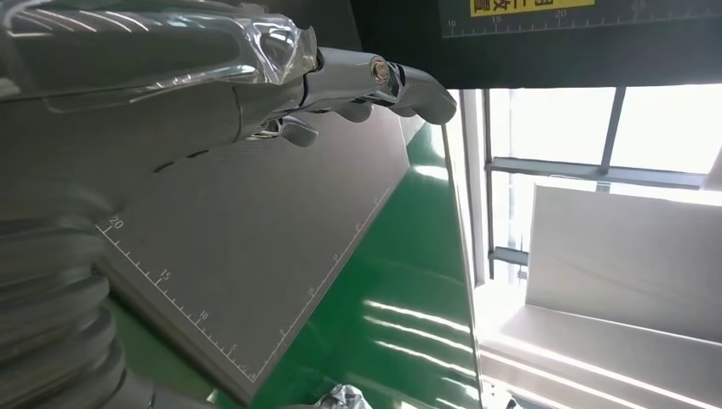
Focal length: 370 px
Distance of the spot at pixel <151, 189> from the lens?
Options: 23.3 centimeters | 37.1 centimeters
23.3 centimeters
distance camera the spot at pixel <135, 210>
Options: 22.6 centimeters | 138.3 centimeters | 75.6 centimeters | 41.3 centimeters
22.6 centimeters
